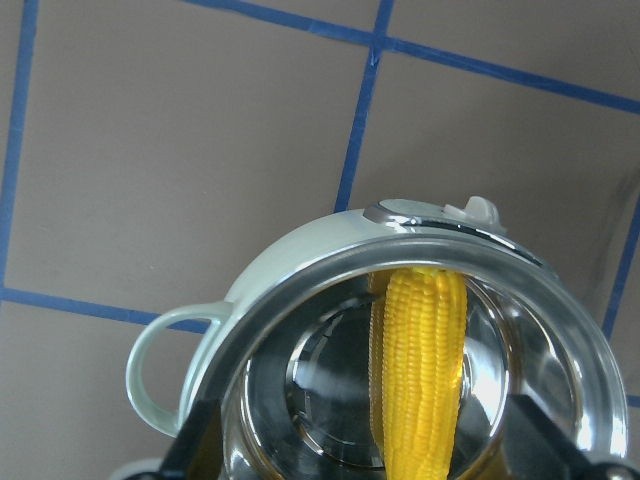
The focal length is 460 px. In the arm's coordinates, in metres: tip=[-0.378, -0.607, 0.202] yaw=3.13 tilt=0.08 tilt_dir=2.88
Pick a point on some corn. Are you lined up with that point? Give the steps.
Corn: at (423, 325)
Spot straight below the gripper: (323, 296)
Gap right in the image: about 0.056 m
Gap up in the image: about -0.007 m
Image right, in the arm's axes = (cos(yaw), sin(yaw)) = (cos(3.13), sin(3.13)) = (-1.000, 0.012)
Image up, in the arm's axes = (-sin(yaw), cos(yaw)) = (-0.012, -1.000)
Move = gap right * image right + gap up * image up = 0.056 * (-1.000, 0.012) + (-0.007) * (-0.012, -1.000) = (-0.056, 0.008) m
Goal = tip + move = (-0.378, -0.607) + (-0.056, 0.008) = (-0.434, -0.599) m
Length of the move = sqrt((-0.056)^2 + 0.008^2) = 0.057 m
Lined up (within 0.02 m)? 0.057 >= 0.02, so no
